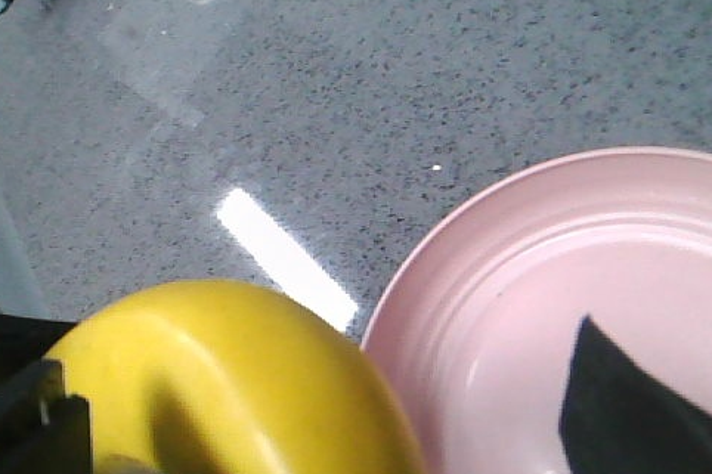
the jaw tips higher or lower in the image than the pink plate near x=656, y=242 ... lower
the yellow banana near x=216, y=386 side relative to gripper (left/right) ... left
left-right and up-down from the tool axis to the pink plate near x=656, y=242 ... 0.125 m to the right, then 0.036 m down
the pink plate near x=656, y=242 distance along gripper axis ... 0.152 m
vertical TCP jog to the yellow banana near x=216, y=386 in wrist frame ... 0.004 m up
